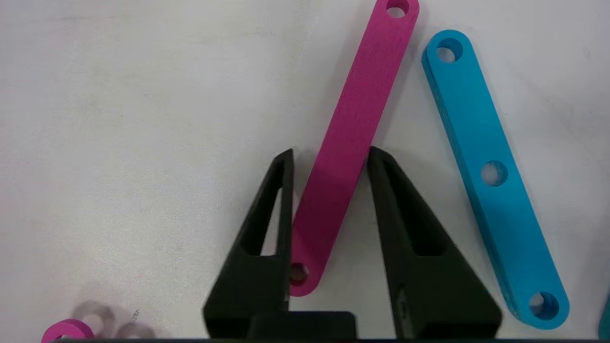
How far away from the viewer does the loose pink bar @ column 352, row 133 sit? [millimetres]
117 mm
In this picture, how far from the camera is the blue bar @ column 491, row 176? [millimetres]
119 mm
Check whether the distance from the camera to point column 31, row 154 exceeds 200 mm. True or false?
False
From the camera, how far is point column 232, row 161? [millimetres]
126 mm
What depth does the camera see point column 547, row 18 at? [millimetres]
123 mm
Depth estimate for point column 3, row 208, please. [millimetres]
130 mm
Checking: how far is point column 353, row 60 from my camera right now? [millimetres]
119 mm
